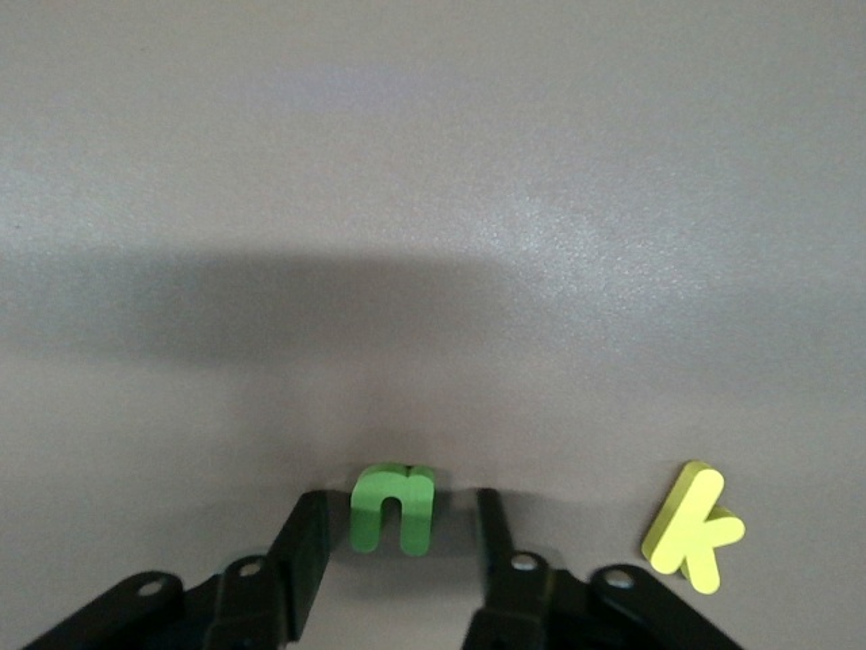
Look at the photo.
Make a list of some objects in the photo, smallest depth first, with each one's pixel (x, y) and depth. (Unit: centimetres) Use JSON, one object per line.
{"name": "green letter n", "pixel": [413, 488], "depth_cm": 14.7}
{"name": "yellow letter k", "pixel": [685, 534], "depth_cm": 14.8}

